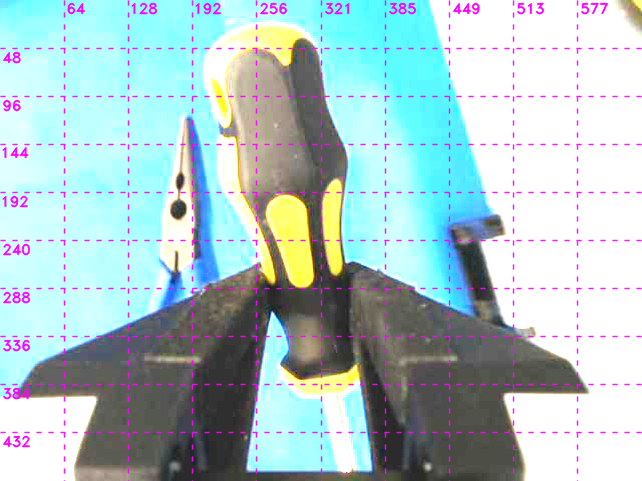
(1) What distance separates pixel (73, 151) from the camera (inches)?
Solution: 13.7 in.
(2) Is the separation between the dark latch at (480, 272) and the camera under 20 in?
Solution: Yes.
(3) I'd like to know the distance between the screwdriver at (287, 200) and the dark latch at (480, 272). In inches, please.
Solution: 7.2 in.
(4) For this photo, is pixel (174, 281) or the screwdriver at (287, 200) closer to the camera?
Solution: The screwdriver at (287, 200).
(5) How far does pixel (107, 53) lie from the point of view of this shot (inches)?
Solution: 13.4 in.
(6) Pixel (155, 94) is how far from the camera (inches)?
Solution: 13.2 in.
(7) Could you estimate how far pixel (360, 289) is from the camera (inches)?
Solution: 5.3 in.
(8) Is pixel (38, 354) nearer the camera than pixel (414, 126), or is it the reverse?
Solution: Pixel (414, 126).
